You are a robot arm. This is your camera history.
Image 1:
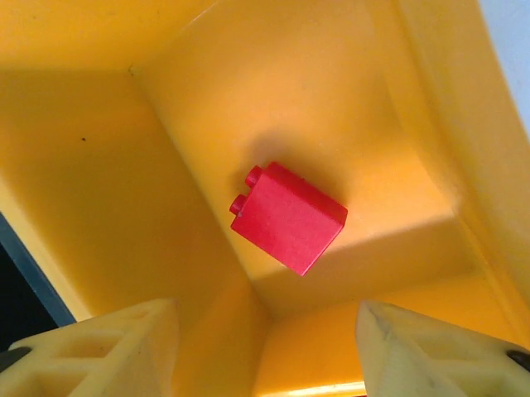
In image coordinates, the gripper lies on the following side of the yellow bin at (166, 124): right.
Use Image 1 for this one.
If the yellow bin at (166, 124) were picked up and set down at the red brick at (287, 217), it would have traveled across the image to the right.
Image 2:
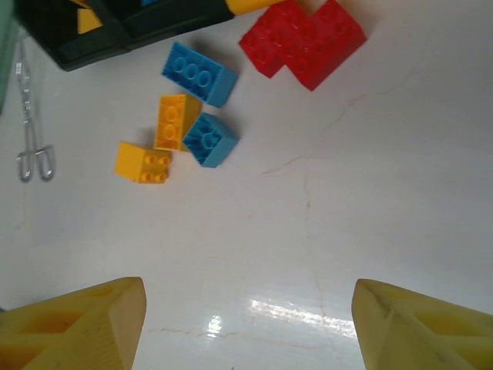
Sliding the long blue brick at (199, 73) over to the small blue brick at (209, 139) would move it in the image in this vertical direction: down.
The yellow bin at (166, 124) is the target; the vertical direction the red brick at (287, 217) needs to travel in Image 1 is up.
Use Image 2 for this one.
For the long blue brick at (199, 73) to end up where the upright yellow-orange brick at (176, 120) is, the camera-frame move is 22 mm left, 35 mm down and 15 mm forward.
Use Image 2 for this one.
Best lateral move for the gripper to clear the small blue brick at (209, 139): right.
